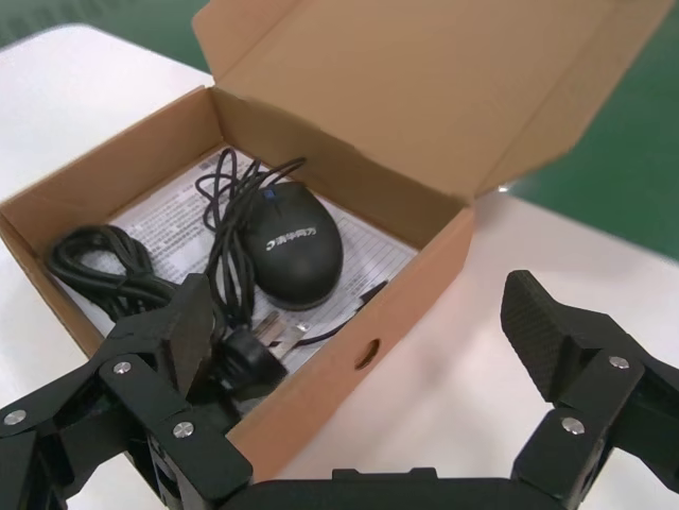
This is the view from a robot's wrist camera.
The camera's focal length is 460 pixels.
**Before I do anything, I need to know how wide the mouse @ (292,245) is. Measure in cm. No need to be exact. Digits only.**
6

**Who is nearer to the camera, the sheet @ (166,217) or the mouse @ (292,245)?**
mouse

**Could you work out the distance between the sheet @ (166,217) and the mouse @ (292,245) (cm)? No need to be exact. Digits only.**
13

